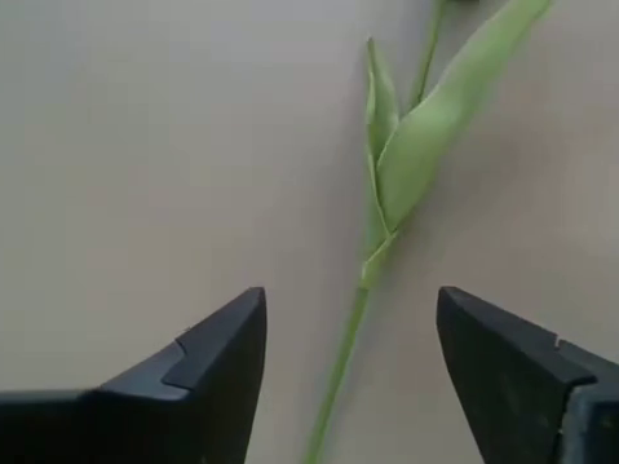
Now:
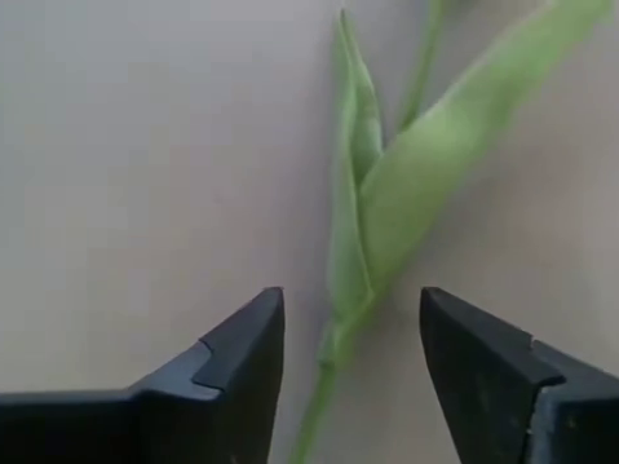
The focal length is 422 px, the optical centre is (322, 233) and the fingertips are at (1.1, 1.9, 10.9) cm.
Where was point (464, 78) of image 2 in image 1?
[450, 66]
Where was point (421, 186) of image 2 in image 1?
[423, 153]
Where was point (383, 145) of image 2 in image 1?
[396, 129]
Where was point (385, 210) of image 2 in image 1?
[395, 174]
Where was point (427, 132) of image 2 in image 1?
[423, 112]
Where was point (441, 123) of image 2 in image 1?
[433, 104]
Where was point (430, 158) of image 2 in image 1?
[426, 133]
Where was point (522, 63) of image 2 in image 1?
[491, 49]
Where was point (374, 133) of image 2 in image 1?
[392, 123]
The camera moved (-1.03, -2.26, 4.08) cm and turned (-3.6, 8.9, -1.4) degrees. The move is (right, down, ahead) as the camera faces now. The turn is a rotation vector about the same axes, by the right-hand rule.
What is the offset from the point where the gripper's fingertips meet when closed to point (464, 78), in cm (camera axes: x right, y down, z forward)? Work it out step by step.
In image 1: (450, 66)
Lens distortion: small
Corrected for the turn = (450, 66) rotated by (3.6, -8.9, 1.4) degrees = (388, 43)
Parallax in x = 388 - 464 = -76 px
Pixels from centre = 388 - 322 = 66 px
Depth = (focal length × move right - pixels from centre × move ahead) / parallax = (422 × (-1.03) - 66 × 4.08) / (-76) = (-434.66 - 269.28) / (-76) = -703.94 / (-76) = 9.3 cm
Right of the camera = (x - centre x) × depth / focal length = (464 - 322) × 9.3 / 422 = 3.1 cm
Down from the camera = (y - centre y) × depth / focal length = (78 - 233) × 9.3 / 422 = -3.4 cm
From the fingertips = (right, down, depth) - fingertips = (3.1, -3.4, 9.3) - (1.1, 1.9, 10.9) = (2.0, -5.3, -1.6) cm
Is that point where the fingertips would close? no
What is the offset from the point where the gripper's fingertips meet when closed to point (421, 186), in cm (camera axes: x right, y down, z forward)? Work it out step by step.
In image 1: (423, 153)
Lens distortion: small
Corrected for the turn = (423, 153) rotated by (3.6, -8.9, 1.4) degrees = (359, 129)
Parallax in x = 359 - 421 = -62 px
Pixels from centre = 359 - 322 = 37 px
Depth = (focal length × move right - pixels from centre × move ahead) / parallax = (422 × (-1.03) - 37 × 4.08) / (-62) = (-434.66 - 150.96) / (-62) = -585.62 / (-62) = 9.4 cm
Right of the camera = (x - centre x) × depth / focal length = (421 - 322) × 9.4 / 422 = 2.2 cm
Down from the camera = (y - centre y) × depth / focal length = (186 - 233) × 9.4 / 422 = -1.0 cm
From the fingertips = (right, down, depth) - fingertips = (2.2, -1.0, 9.4) - (1.1, 1.9, 10.9) = (1.1, -2.9, -1.5) cm
Is that point where the fingertips would close? no
